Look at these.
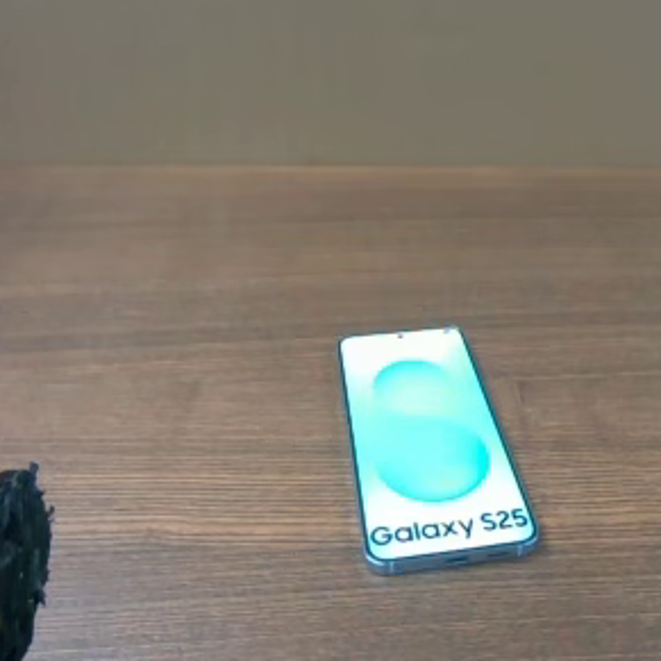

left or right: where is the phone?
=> right
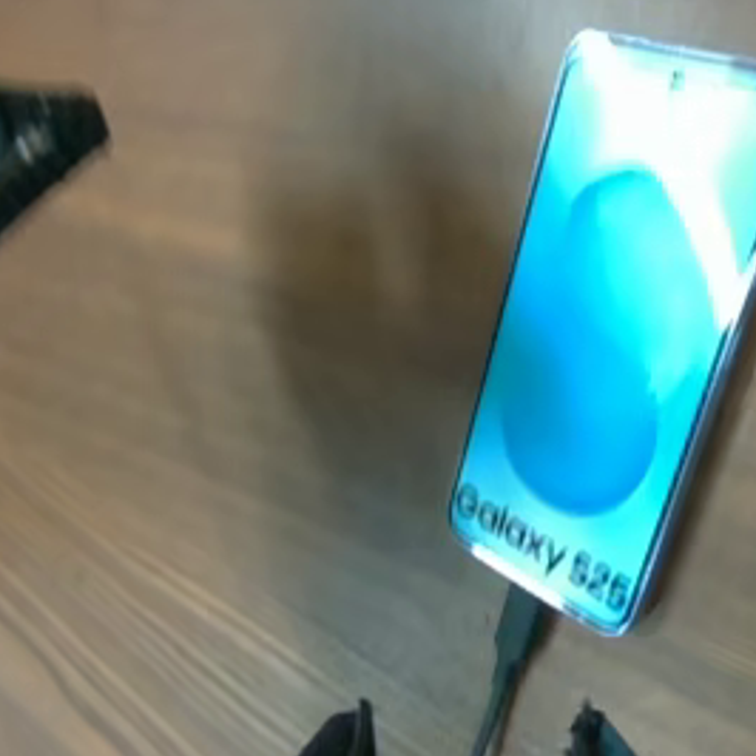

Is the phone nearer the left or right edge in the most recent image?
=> right
